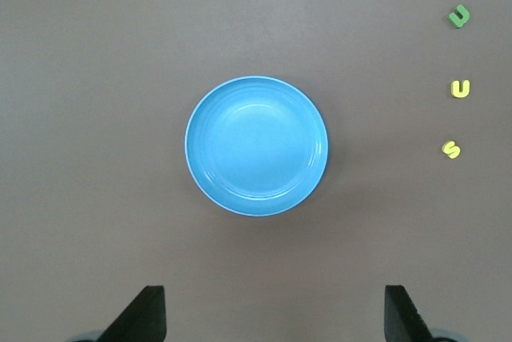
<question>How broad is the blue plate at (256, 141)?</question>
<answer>Just about 197 mm.</answer>
